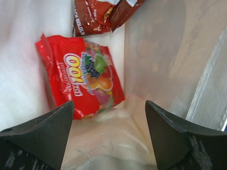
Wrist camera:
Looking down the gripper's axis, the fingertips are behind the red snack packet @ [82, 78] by 7.2 centimetres.
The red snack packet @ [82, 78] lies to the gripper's left.
